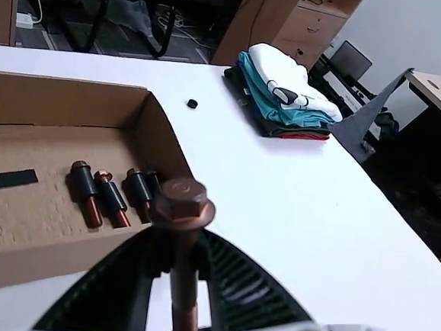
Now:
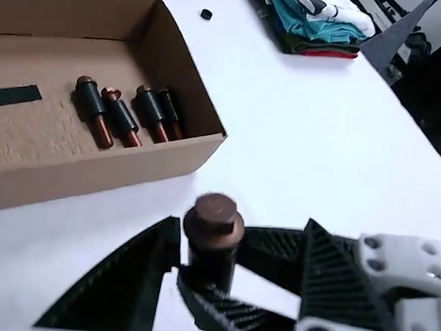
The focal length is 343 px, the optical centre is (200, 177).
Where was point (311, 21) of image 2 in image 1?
[285, 110]
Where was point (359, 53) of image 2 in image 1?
[330, 135]
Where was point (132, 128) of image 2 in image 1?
[121, 208]
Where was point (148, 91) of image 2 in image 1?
[138, 173]
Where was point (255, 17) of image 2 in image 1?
[236, 106]
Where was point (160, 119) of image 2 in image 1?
[148, 199]
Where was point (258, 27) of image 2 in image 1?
[238, 114]
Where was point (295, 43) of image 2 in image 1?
[273, 128]
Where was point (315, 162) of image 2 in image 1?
[297, 237]
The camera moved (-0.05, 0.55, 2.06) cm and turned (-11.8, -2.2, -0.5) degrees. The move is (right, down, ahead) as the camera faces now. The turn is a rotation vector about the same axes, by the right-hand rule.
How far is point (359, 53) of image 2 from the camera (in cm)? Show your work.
In image 1: (330, 135)
Lens distortion: small
Without the rotation = (330, 135) rotated by (11.8, 2.2, 0.5) degrees = (353, 60)
Shift in y = 60 - 53 = 7 px, too small to triangulate
Depth ≈ 62.0 cm
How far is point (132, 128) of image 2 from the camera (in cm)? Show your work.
In image 1: (121, 208)
Lens distortion: small
Without the rotation = (121, 208) rotated by (11.8, 2.2, 0.5) degrees = (135, 136)
Shift in y = 136 - 128 = 8 px, too small to triangulate
Depth ≈ 33.1 cm
